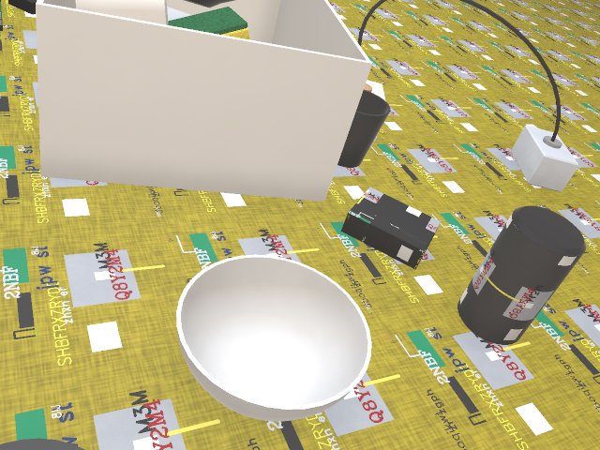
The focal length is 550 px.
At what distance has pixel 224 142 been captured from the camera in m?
0.564

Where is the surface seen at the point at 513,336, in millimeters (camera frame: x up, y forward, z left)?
(-103, 513, -198)

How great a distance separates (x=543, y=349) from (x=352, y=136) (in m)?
0.320

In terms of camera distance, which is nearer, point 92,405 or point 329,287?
point 92,405

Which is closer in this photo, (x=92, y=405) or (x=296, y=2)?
(x=92, y=405)

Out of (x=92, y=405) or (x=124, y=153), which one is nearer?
(x=92, y=405)

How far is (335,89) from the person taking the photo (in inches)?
21.65

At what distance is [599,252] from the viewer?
710mm

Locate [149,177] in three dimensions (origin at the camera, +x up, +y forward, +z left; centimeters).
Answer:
(4.9, 57.2, 15.6)

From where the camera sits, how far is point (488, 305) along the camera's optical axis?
50.3 centimetres

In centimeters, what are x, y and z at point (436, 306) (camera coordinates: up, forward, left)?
(-8.0, 54.5, -13.5)

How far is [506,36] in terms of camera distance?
1501 millimetres

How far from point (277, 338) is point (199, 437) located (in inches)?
4.19

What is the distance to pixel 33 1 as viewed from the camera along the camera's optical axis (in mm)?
829

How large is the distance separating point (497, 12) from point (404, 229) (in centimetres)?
139.4

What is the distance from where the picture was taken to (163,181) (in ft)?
1.898

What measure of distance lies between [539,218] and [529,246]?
0.118 ft

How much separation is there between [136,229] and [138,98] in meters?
0.122

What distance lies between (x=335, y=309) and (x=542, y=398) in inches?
8.07

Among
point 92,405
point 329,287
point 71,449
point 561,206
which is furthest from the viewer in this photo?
point 561,206

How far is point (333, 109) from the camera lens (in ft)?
1.850

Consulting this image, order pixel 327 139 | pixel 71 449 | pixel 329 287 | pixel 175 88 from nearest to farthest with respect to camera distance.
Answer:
pixel 71 449
pixel 329 287
pixel 175 88
pixel 327 139

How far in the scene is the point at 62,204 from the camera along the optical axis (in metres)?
0.522
